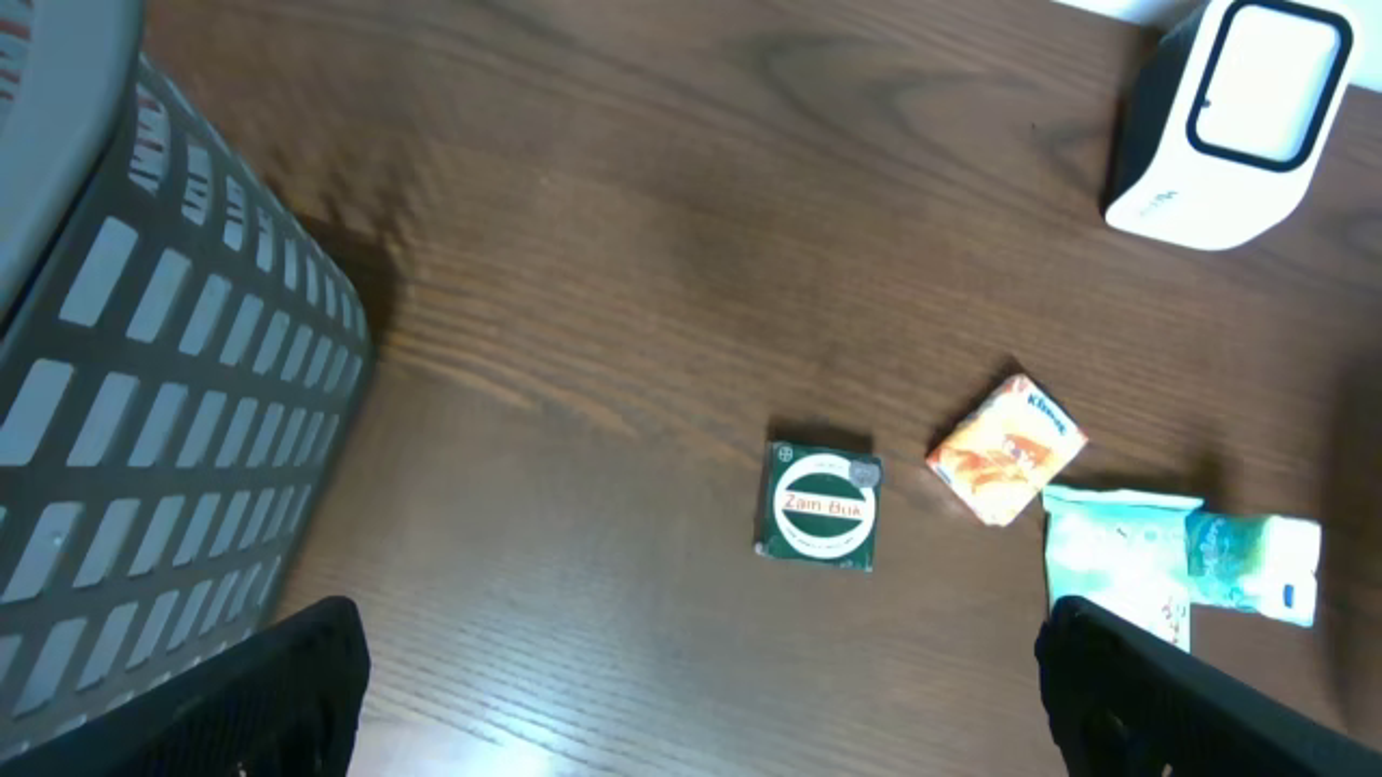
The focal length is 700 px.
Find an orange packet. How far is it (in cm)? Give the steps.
Position in the image: (1015, 443)
Edges: (960, 498), (1055, 403)
Span in pixels = sqrt((1055 - 960)^2 + (498 - 403)^2) = 134 px
Physical span ≈ 7.5 cm
Depth = focal length * physical span / span in pixels = 700 * 7.5 / 134 = 39.2 cm
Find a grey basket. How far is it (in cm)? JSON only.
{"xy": [184, 337], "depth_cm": 21.2}
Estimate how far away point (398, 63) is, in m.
0.433
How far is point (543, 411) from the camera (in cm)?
40.7
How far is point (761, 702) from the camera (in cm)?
39.1
